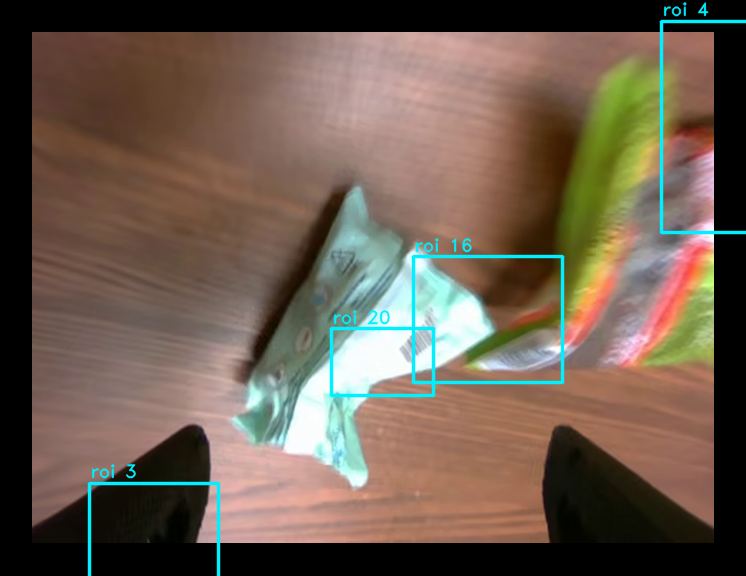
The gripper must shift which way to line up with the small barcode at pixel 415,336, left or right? right
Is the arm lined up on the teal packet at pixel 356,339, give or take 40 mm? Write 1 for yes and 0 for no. 1
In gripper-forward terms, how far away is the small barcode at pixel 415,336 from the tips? around 90 mm
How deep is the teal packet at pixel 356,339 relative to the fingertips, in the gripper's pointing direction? around 80 mm
